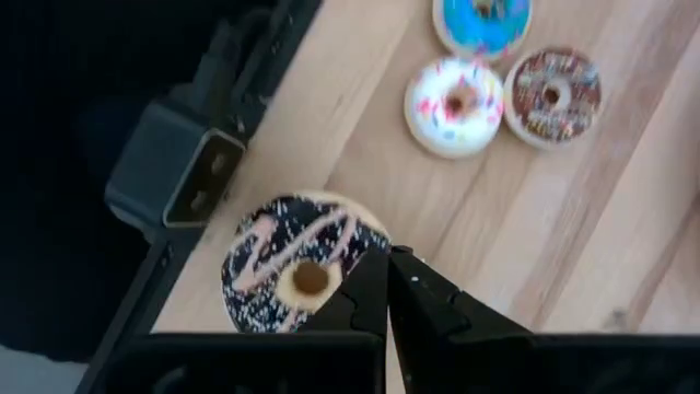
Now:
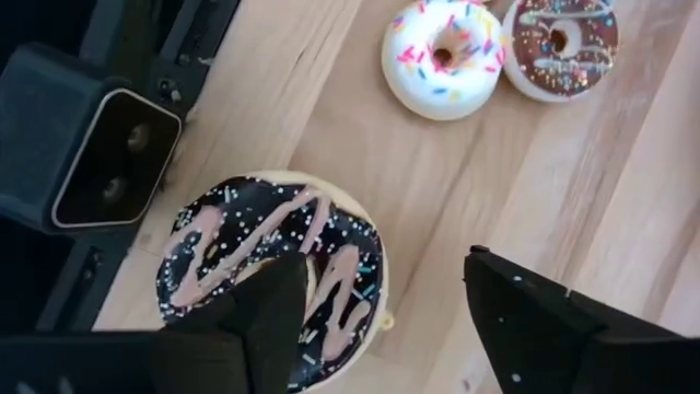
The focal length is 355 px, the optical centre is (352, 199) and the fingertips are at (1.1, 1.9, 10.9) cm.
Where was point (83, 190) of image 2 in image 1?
[182, 200]
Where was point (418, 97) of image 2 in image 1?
[432, 139]
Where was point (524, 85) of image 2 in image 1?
[520, 132]
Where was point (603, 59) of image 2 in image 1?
[586, 114]
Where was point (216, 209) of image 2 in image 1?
[270, 218]
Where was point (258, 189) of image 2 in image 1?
[302, 205]
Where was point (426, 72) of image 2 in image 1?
[438, 119]
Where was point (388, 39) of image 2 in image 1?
[410, 92]
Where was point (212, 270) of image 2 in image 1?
[265, 265]
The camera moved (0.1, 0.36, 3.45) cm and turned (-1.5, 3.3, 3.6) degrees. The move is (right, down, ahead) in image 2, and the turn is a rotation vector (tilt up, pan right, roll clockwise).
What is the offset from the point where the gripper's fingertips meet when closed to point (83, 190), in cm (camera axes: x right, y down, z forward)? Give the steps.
In image 1: (182, 200)
Lens distortion: small
Without the rotation = (182, 200) rotated by (1.5, -3.3, -3.6) degrees = (156, 202)
Disparity in x = 156 - 83 = 73 px
Pixels from centre = 156 - 352 = -196 px
Depth = (focal length × move right - pixels from centre × move ahead) / disparity = (355 × 0.1 - (-196) × 3.45) / 73 = (35.5 - (-676.2)) / 73 = 711.7 / 73 = 9.7 cm
Right of the camera = (x - centre x) × depth / focal length = (83 - 352) × 9.7 / 355 = -7.4 cm
Down from the camera = (y - centre y) × depth / focal length = (190 - 199) × 9.7 / 355 = -0.2 cm
From the fingertips = (right, down, depth) - fingertips = (-7.4, -0.2, 9.7) - (1.1, 1.9, 10.9) = (-8.5, -2.1, -1.2) cm
Would closing now pinch that exact spot? no
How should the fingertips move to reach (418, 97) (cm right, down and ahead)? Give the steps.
In image 1: (432, 139)
Lens distortion: small
Without the rotation = (432, 139) rotated by (1.5, -3.3, -3.6) degrees = (407, 126)
Disparity in y = 126 - 97 = 29 px
Pixels from centre = 126 - 199 = -73 px
Depth = (focal length × move down - pixels from centre × move ahead) / disparity = (355 × 0.36 - (-73) × 3.45) / 29 = (127.8 - (-251.85)) / 29 = 379.65 / 29 = 13.1 cm
Right of the camera = (x - centre x) × depth / focal length = (418 - 352) × 13.1 / 355 = 2.4 cm
Down from the camera = (y - centre y) × depth / focal length = (97 - 199) × 13.1 / 355 = -3.8 cm
From the fingertips = (right, down, depth) - fingertips = (2.4, -3.8, 13.1) - (1.1, 1.9, 10.9) = (1.3, -5.7, 2.2) cm
Would closing now pinch that exact spot? no
